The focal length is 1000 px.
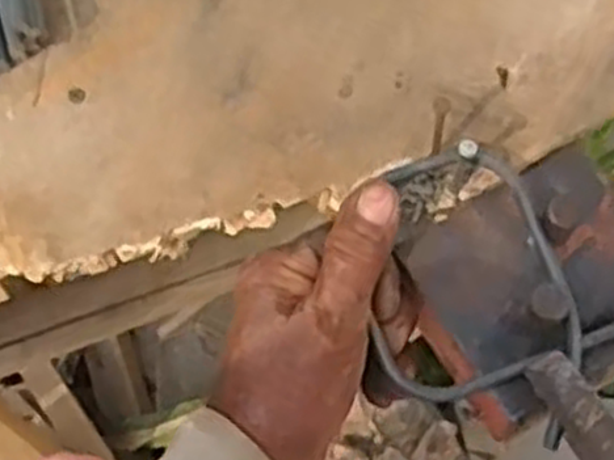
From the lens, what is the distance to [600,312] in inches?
16.59

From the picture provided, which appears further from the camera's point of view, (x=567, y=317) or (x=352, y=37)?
(x=352, y=37)

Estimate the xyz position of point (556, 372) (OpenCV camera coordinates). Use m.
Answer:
(0.094, 0.054, 0.375)

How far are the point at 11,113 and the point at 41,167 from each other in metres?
0.031

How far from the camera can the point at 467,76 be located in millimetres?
460

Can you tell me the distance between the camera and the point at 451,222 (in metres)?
0.442

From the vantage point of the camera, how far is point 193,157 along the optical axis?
44.7 centimetres

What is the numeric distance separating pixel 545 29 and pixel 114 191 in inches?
8.32

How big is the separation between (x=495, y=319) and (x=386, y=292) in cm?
4.9

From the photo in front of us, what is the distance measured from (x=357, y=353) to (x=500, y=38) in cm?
16.9

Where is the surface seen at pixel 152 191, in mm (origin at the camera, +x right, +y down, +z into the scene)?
(-68, -17, 442)

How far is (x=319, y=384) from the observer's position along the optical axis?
0.387 meters

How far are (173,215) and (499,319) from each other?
14.7cm

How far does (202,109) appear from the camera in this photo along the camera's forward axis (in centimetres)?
45.5

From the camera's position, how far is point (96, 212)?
440 mm

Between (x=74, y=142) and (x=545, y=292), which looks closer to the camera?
(x=545, y=292)

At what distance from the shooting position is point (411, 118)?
17.82 inches

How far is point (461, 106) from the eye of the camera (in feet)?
1.489

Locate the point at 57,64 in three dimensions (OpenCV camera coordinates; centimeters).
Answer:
(-11.6, -7.6, 46.6)

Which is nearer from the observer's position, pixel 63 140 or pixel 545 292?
pixel 545 292
